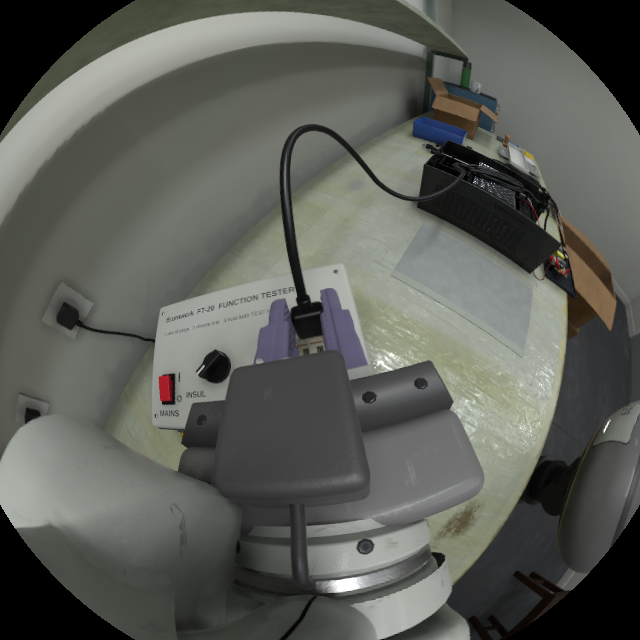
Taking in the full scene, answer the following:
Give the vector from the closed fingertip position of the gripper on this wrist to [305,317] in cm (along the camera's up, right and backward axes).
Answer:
(-0.5, 0.0, 0.9)

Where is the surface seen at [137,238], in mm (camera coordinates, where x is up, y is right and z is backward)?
(146, -326, -285)

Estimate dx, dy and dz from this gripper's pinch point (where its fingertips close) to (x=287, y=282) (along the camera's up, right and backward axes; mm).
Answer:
(36, -28, -95)

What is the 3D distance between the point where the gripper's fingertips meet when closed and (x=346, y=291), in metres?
0.09

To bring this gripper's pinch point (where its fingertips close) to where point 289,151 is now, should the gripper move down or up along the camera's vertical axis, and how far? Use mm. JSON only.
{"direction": "up", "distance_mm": 97}

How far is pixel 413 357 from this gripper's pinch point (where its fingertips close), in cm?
20.9

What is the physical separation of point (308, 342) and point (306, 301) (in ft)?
0.15

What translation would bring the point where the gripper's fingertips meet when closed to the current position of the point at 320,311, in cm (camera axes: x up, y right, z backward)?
(-0.1, 1.0, 0.8)

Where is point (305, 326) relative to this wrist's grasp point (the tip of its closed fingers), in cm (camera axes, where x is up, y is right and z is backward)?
(-1.1, -0.1, 0.3)

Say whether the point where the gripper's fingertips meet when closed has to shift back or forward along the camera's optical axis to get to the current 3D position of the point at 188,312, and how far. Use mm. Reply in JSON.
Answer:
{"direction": "forward", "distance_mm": 97}

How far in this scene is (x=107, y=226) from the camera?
221 mm

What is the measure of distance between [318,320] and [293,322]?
0.02 m

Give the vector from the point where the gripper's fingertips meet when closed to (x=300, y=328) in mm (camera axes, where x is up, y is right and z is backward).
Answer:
(-13, -4, 3)

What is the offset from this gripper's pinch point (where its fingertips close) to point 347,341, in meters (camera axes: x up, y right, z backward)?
(-0.017, 0.022, 0.055)

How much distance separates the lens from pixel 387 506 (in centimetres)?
3.8

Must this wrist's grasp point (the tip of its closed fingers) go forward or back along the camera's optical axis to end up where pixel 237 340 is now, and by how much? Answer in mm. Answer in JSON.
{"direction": "forward", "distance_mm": 72}

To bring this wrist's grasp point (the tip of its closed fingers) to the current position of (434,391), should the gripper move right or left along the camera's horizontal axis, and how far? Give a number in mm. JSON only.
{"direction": "right", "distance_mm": 46}

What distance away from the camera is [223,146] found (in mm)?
318

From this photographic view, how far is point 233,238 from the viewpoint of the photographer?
1.609 ft
